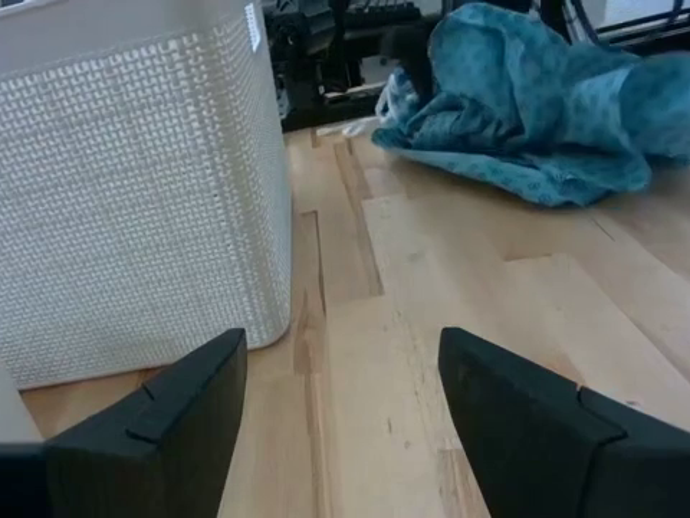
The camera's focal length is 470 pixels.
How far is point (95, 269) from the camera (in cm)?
28.2
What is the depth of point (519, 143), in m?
0.402
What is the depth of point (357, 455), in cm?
23.4
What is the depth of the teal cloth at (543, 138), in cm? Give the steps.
Physical size ≈ 13.5 cm
Opposite edges: (529, 200), (567, 43)
Apparent size = √((567 − 529)² + (200 − 43)²) = 162 px
Depth = focal length × physical size / apparent size = 470 × 13.5 / 162 = 39.2 cm
